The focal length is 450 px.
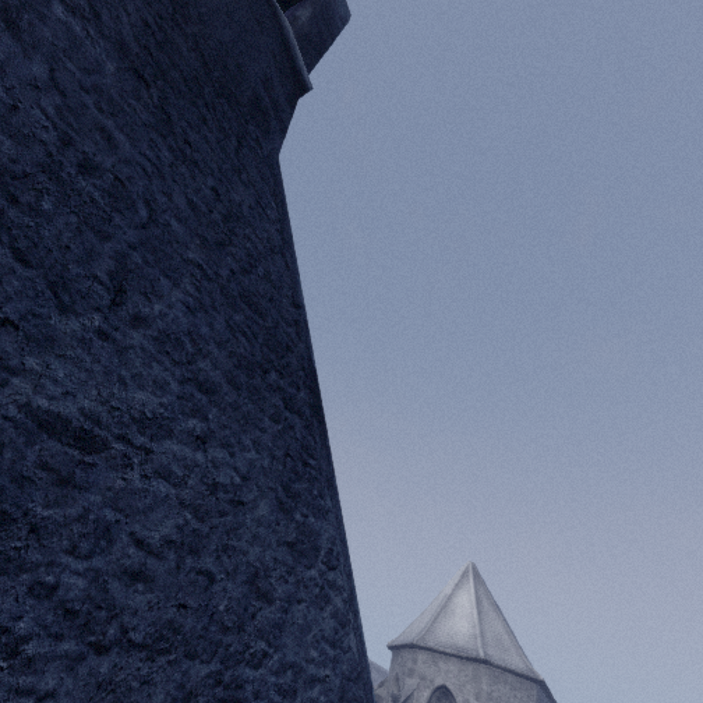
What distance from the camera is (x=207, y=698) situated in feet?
8.88

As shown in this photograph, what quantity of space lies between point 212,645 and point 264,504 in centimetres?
99

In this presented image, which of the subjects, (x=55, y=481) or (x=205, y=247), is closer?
(x=55, y=481)

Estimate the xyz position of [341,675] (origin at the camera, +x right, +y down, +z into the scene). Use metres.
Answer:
(-0.11, 2.99, 3.97)

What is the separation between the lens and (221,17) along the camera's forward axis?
3785mm

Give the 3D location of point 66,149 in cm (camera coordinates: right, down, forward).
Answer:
(-161, -113, 244)

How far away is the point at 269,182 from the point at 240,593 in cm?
346

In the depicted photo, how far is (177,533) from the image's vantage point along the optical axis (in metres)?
2.71

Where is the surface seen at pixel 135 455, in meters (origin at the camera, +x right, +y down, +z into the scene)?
(-1.29, 0.62, 2.54)

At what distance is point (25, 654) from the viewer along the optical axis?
6.24ft

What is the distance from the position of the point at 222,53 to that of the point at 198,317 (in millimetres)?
2310

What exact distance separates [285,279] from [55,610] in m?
2.96

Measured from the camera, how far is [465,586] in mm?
21667

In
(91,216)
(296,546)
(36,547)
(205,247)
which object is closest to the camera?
(36,547)

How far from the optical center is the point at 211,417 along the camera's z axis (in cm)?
310

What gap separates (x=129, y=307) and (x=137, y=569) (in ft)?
5.09

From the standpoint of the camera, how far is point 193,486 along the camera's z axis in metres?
2.87

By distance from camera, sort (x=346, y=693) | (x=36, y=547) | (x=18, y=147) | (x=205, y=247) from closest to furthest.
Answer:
(x=36, y=547) → (x=18, y=147) → (x=205, y=247) → (x=346, y=693)

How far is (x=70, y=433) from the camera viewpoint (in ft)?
7.33

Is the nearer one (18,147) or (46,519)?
(46,519)

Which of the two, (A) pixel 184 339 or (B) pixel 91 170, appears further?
(A) pixel 184 339

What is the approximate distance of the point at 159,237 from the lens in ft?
9.66

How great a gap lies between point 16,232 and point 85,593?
1.89 meters
